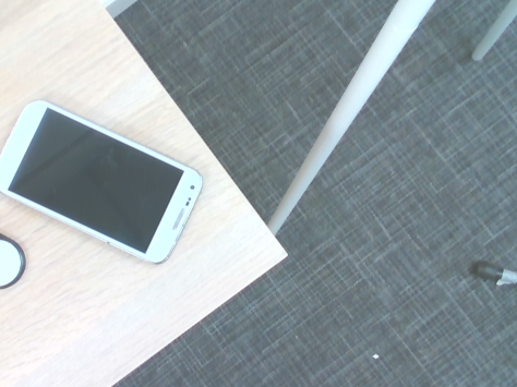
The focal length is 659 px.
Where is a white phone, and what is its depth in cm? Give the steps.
Pixel: (96, 182)
Edge pixels: (6, 139), (185, 222)
Size in pixels = √((185 - 6)² + (222 - 139)²) = 197 px
Actual size ≈ 13.3 cm
Depth = focal length × actual size / size in pixels = 659 × 13.3 / 197 = 44.5 cm
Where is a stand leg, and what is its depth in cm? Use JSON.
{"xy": [368, 87], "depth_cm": 58.0}
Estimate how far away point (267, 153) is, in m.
1.26
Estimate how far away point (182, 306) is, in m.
0.45
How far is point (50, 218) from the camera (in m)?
0.45
